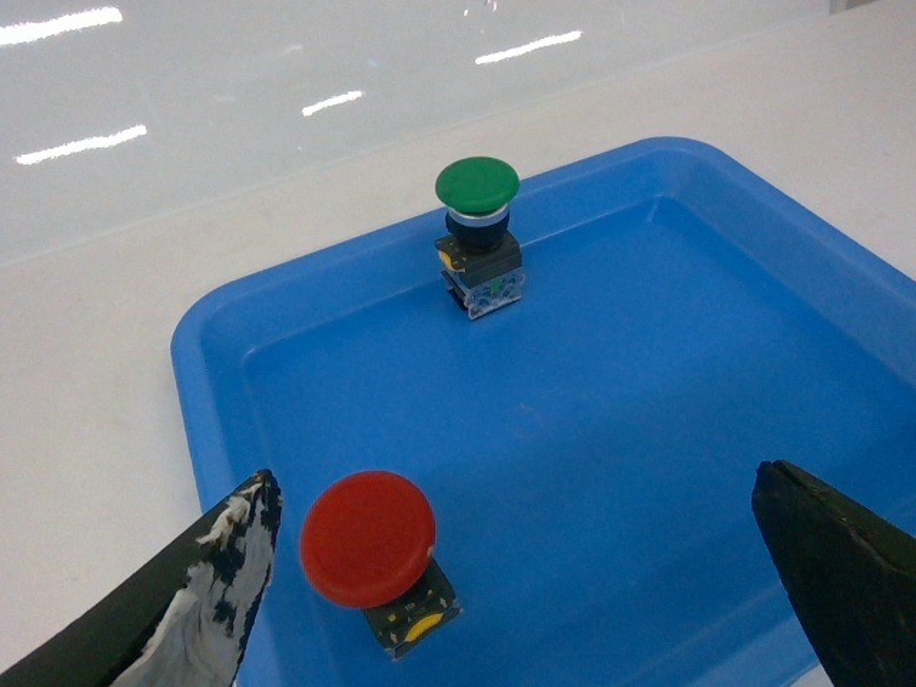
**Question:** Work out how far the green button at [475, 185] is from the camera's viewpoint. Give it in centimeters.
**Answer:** About 26.0 cm from the camera.

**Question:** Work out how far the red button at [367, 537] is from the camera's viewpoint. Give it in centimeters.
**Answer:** About 16.0 cm from the camera.

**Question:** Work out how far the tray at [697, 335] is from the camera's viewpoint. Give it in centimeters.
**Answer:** About 29.8 cm from the camera.

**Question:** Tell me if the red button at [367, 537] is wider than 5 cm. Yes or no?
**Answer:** No.

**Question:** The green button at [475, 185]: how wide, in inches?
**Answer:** 1.5 in

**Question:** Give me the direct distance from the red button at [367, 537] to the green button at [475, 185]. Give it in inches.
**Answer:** Straight line: 6.5 in.

